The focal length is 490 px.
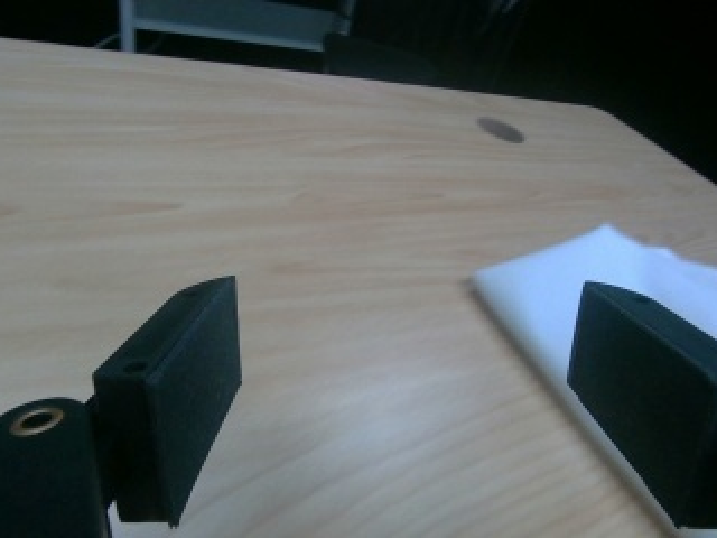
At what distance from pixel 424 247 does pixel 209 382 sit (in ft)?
0.710

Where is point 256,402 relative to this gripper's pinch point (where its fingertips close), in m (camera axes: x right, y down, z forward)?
(-0.048, 0.042, 0.068)

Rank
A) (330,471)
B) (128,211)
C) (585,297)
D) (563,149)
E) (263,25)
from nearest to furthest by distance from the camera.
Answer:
(585,297)
(330,471)
(128,211)
(563,149)
(263,25)

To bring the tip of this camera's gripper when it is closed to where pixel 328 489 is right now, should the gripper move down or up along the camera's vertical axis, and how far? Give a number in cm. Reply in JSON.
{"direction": "down", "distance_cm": 6.7}

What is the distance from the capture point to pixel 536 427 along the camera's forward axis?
21.0 cm

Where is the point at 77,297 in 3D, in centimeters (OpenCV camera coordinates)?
(-11.3, 1.1, 19.5)

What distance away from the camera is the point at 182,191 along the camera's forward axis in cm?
26.4

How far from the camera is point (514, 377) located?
8.99 inches

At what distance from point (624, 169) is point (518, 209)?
20.8cm

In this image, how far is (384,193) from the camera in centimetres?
32.0

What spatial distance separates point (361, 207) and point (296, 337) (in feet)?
0.382

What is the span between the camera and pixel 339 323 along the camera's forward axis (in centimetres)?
22.3

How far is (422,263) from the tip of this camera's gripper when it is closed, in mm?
164

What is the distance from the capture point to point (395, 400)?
0.656ft

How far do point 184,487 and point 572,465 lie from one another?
0.177 metres

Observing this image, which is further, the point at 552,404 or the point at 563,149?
the point at 563,149

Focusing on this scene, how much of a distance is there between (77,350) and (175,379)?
0.132m

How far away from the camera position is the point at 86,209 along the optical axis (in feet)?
0.764

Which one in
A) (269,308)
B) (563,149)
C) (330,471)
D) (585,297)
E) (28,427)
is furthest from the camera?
(563,149)

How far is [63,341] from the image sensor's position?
0.178 m

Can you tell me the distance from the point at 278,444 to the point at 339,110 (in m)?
0.299

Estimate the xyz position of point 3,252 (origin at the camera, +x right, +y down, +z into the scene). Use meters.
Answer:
(-0.148, -0.007, 0.201)

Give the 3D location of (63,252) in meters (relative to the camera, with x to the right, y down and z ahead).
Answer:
(-0.128, -0.007, 0.210)

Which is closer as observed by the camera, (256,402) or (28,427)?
(28,427)

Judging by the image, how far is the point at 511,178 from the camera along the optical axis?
1.294ft

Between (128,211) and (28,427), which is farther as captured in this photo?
(128,211)

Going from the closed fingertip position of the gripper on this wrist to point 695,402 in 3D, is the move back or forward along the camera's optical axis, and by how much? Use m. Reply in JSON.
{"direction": "back", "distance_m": 0.045}
